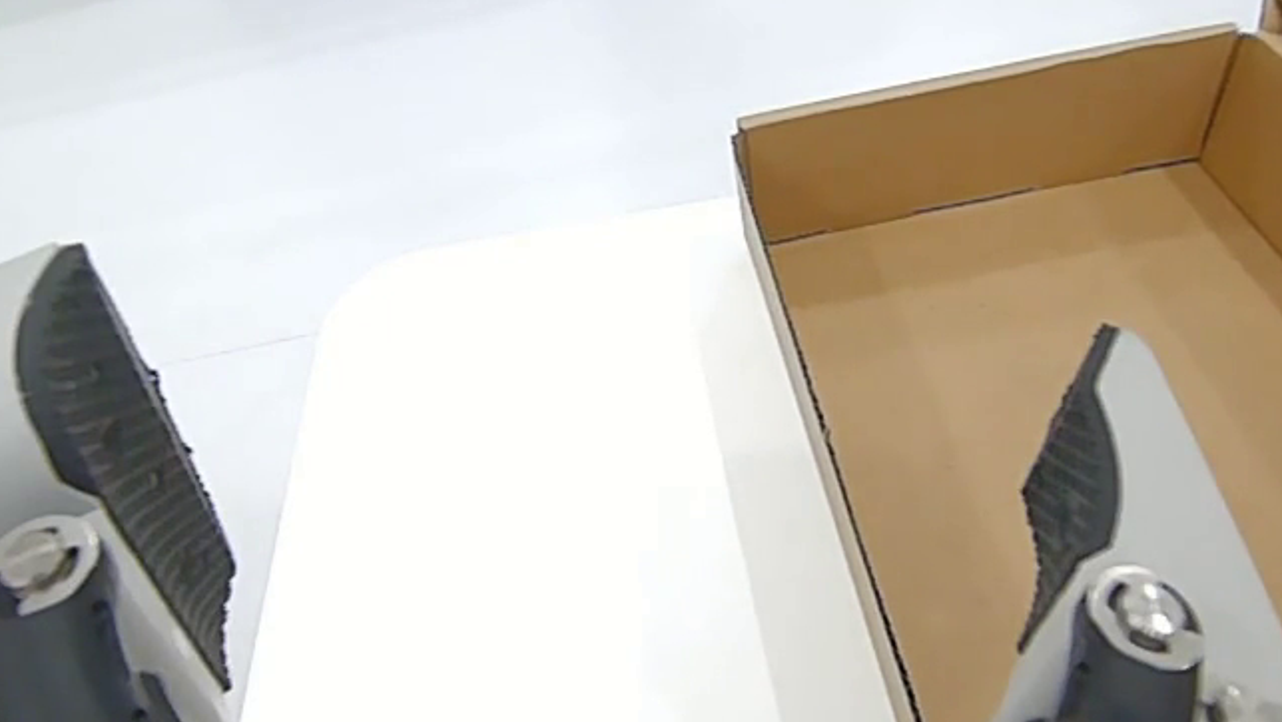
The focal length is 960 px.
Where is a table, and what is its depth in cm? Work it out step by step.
Location: (505, 563)
Edges: (253, 659), (823, 493)
Apparent size = √((823 − 253)² + (659 − 493)²) = 594 px
True size ≈ 20.8 cm
Distance from the camera = focal length × true size / apparent size = 960 × 20.8 / 594 = 33.6 cm
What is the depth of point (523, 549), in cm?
34.4
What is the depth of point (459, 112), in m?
1.727
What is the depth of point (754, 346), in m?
0.393
